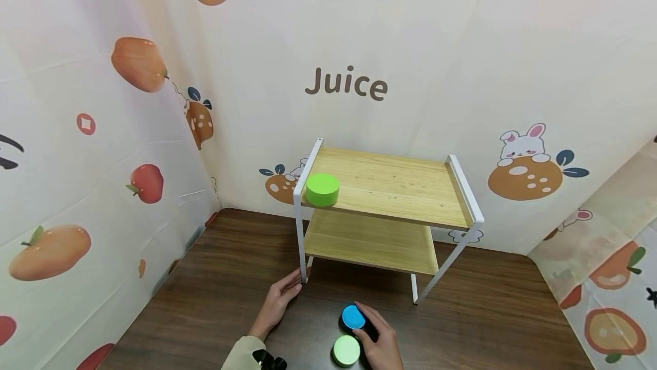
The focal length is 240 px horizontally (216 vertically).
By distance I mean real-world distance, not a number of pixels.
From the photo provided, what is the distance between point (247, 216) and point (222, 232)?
96mm

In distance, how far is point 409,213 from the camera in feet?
1.29

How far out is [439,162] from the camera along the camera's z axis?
524 mm

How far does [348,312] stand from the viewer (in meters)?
0.53

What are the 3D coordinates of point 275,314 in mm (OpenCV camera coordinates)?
(-109, 295, 491)

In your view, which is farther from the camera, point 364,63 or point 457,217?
point 364,63

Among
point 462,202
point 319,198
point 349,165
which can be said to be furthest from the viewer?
point 349,165

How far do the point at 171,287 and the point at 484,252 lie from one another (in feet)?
2.90

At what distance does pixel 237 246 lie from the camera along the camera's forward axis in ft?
2.27

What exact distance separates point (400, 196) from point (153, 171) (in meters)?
0.53

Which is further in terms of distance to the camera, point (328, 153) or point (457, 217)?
point (328, 153)

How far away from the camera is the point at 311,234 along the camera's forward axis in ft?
1.80

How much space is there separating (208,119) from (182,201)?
247 millimetres

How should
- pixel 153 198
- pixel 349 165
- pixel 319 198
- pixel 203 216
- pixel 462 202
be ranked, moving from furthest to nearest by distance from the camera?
pixel 203 216 → pixel 153 198 → pixel 349 165 → pixel 462 202 → pixel 319 198

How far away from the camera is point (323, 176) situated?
1.256 ft

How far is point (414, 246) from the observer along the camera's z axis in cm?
54.0

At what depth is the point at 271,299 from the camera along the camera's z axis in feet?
1.68

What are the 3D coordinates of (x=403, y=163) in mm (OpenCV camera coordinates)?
(159, -52, 508)

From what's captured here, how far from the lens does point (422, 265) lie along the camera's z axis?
0.51m

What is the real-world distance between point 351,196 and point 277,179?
0.29m

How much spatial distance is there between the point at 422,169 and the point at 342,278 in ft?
1.22

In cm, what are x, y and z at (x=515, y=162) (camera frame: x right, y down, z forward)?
(41.4, -5.6, 52.6)

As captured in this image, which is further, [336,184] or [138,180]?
[138,180]
